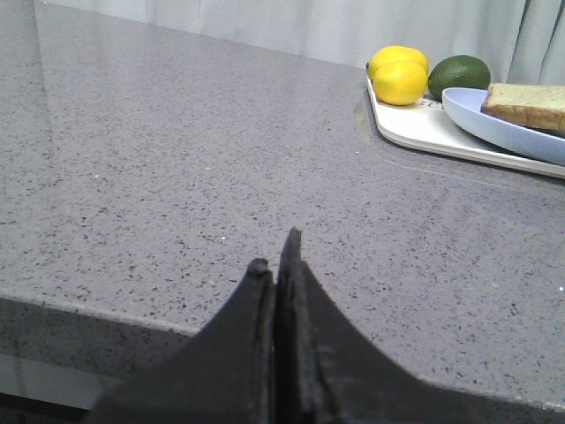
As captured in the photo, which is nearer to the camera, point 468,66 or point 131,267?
point 131,267

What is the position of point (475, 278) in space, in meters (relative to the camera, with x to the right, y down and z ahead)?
(0.112, 0.050, 0.254)

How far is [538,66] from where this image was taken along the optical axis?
2.356 feet

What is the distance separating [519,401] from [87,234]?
21.7cm

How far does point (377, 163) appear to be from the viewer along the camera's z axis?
381mm

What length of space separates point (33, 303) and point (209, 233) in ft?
0.304

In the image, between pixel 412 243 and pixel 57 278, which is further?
pixel 412 243

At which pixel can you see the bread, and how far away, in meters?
[530,104], 0.440 meters

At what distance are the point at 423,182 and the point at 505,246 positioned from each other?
3.48 inches

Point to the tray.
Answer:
(416, 133)

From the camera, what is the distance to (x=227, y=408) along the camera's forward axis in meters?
0.055

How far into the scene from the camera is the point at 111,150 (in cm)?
31.7

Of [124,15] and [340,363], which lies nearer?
[340,363]

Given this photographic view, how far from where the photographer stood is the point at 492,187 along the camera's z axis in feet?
1.246

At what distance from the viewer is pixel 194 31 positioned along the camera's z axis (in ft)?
2.449

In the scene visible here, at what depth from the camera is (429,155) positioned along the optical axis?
0.423m

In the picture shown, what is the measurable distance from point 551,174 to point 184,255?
1.221 feet

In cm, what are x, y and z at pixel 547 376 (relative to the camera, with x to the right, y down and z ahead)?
(11.9, 8.3, 19.6)

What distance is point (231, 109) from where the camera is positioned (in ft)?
1.450
